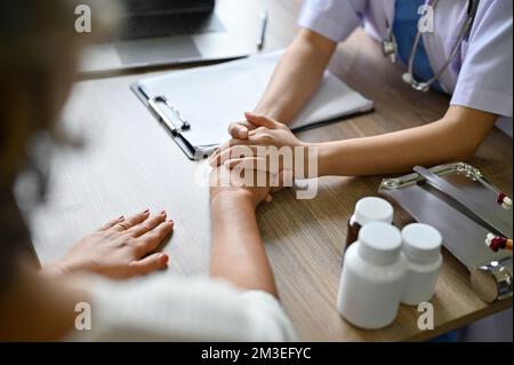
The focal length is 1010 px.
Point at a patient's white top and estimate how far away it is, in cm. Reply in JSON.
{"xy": [182, 311], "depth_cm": 87.7}
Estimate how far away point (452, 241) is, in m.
1.061
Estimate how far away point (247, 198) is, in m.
1.104
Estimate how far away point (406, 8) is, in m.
1.291
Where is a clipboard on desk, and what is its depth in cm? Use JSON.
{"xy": [230, 97], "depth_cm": 128.4}
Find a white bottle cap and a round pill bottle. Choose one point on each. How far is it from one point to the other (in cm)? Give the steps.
White bottle cap: at (379, 243), depth ≈ 93.1 cm
Round pill bottle: at (372, 277), depth ≈ 94.0 cm
Offset in the image plane ≈ 3.3 cm
Depth offset = 94.0 - 93.1 = 0.9 cm
Total distance = √(offset in the image plane² + depth offset²) = √(3.3² + 0.9²) = 3.4 cm
